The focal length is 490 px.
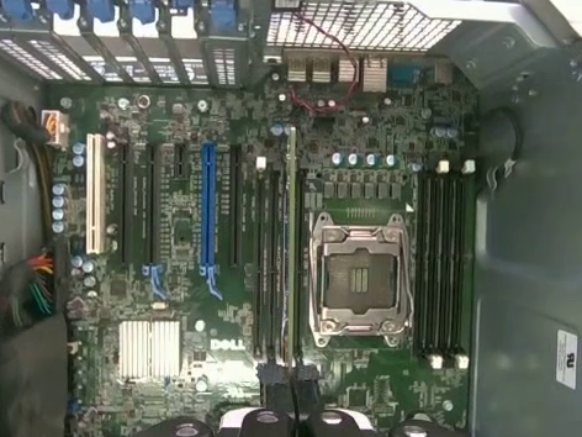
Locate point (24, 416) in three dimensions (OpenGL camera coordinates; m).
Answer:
(-0.152, -0.113, -0.266)

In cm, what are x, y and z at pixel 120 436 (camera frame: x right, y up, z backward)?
(-13.0, -16.6, -35.8)

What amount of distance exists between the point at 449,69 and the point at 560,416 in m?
0.24

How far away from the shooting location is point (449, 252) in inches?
15.02

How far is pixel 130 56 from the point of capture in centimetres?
29.1

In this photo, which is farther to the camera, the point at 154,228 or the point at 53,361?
the point at 154,228

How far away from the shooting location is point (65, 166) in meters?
0.35

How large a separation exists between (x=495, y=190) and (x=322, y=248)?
5.30 inches

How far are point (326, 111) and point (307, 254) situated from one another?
0.11 m

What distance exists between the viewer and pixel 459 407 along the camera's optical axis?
1.273 ft

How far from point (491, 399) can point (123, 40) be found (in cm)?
34.6

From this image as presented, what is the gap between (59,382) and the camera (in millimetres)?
317

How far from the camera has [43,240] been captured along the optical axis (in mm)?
348

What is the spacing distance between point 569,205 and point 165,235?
26.3 cm

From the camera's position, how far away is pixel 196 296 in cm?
36.3

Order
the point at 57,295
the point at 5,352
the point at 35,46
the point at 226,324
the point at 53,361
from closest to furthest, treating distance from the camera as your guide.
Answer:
the point at 5,352, the point at 35,46, the point at 53,361, the point at 57,295, the point at 226,324

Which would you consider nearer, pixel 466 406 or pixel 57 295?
pixel 57 295

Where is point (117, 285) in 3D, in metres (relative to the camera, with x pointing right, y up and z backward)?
(-0.130, -0.050, -0.357)

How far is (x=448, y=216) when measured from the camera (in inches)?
14.99

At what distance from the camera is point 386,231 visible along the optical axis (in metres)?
0.38

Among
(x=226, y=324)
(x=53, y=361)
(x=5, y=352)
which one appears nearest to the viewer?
(x=5, y=352)

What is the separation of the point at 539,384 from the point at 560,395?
2.3cm

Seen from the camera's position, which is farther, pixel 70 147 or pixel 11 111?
pixel 70 147
